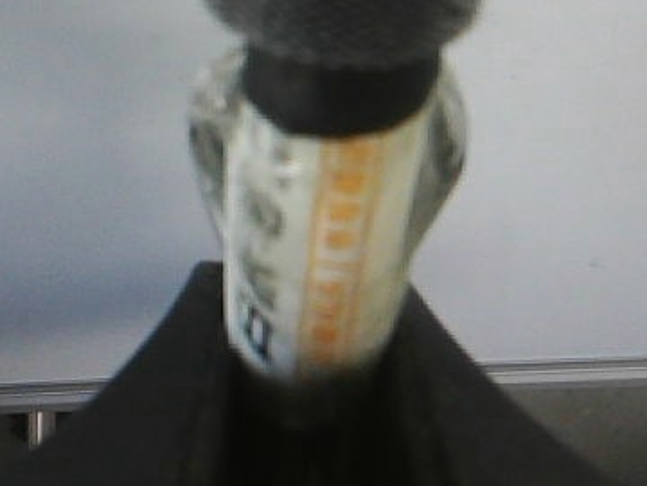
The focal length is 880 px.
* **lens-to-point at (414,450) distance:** 0.085 m.
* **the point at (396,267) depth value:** 0.089 m.
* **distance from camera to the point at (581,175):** 0.199 m.
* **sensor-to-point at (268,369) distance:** 0.097 m.
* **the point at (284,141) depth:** 0.073 m.
